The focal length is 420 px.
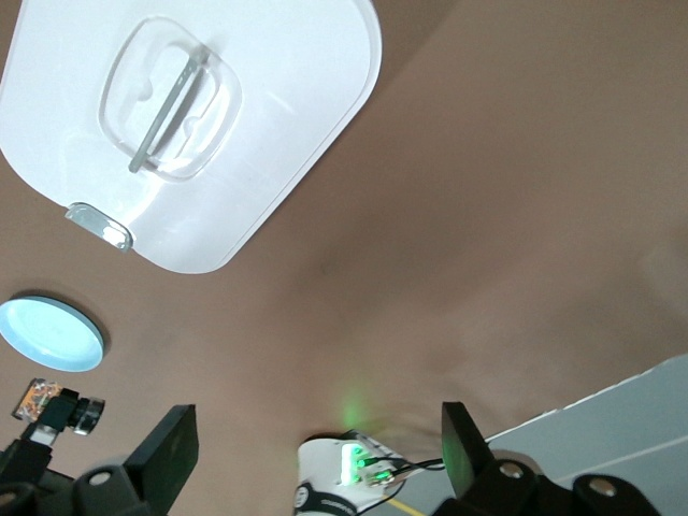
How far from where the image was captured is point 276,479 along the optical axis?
103.3 cm

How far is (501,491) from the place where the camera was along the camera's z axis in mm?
96

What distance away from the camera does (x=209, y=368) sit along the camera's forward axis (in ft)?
2.59

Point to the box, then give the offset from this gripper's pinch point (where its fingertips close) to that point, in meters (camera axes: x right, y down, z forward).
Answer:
[192, 118], offset (-0.118, -0.178, 0.185)

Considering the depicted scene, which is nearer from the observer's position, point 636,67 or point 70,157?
point 70,157

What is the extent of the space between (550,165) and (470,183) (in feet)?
0.32

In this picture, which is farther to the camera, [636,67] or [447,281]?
[447,281]

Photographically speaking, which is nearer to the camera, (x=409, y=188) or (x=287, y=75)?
(x=287, y=75)

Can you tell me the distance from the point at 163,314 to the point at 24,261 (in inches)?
9.12

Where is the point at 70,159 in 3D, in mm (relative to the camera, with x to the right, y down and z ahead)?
(-252, -92, 377)

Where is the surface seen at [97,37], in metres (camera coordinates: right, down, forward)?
(-0.192, -0.171, 0.317)

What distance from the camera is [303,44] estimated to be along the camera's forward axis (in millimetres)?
306

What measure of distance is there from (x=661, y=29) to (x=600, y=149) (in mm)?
125

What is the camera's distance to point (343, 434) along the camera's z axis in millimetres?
882

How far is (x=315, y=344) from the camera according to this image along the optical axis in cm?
72.3

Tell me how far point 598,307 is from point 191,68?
0.63 metres

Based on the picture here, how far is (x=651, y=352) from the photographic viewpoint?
668 mm

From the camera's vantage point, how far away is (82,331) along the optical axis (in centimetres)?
74.3
